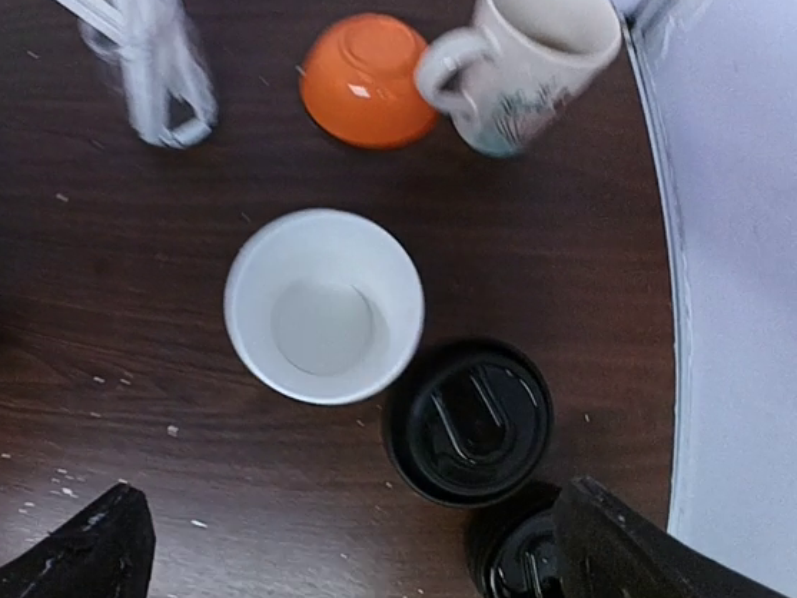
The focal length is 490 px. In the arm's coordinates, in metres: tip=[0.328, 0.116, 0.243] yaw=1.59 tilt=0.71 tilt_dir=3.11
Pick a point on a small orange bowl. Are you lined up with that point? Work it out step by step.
Small orange bowl: at (359, 93)
Where the gripper would land if lowered vertically: (339, 443)
Offset right in the image ≈ 0.019 m
Offset up in the image ≈ 0.240 m
Image right, in the arm's axes = (cos(yaw), sin(yaw)) = (cos(1.59), sin(1.59)) = (-0.019, 1.000)
Image up, in the arm's axes = (-sin(yaw), cos(yaw)) = (-1.000, -0.019)
Move = offset right * image right + offset up * image up = 0.019 * (-0.019, 1.000) + 0.240 * (-1.000, -0.019) = (-0.240, 0.014) m
Target = tip + move = (0.328, 0.116) + (-0.240, 0.014) = (0.088, 0.130) m
Length of the move = sqrt((-0.240)^2 + 0.014^2) = 0.240 m
Lined up (within 0.02 m)? 0.240 >= 0.02, so no
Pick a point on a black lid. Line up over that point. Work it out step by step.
Black lid: at (468, 425)
Where the gripper would land if lowered vertically: (339, 443)
Offset right in the image ≈ 0.060 m
Offset up in the image ≈ 0.013 m
Image right, in the arm's axes = (cos(yaw), sin(yaw)) = (cos(1.59), sin(1.59)) = (-0.019, 1.000)
Image up, in the arm's axes = (-sin(yaw), cos(yaw)) = (-1.000, -0.019)
Move = offset right * image right + offset up * image up = 0.060 * (-0.019, 1.000) + 0.013 * (-1.000, -0.019) = (-0.014, 0.060) m
Target = tip + move = (0.328, 0.116) + (-0.014, 0.060) = (0.314, 0.176) m
Length of the move = sqrt((-0.014)^2 + 0.060^2) = 0.062 m
Lined up before the move (within 0.02 m)? 0.062 >= 0.02, so no
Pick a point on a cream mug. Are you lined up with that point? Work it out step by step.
Cream mug: at (544, 33)
Where the gripper would land if lowered vertically: (339, 443)
Offset right in the image ≈ 0.144 m
Offset up in the image ≈ 0.256 m
Image right, in the arm's axes = (cos(yaw), sin(yaw)) = (cos(1.59), sin(1.59)) = (-0.019, 1.000)
Image up, in the arm's axes = (-sin(yaw), cos(yaw)) = (-1.000, -0.019)
Move = offset right * image right + offset up * image up = 0.144 * (-0.019, 1.000) + 0.256 * (-1.000, -0.019) = (-0.259, 0.139) m
Target = tip + move = (0.328, 0.116) + (-0.259, 0.139) = (0.069, 0.255) m
Length of the move = sqrt((-0.259)^2 + 0.139^2) = 0.294 m
Lined up (within 0.02 m)? 0.294 >= 0.02, so no
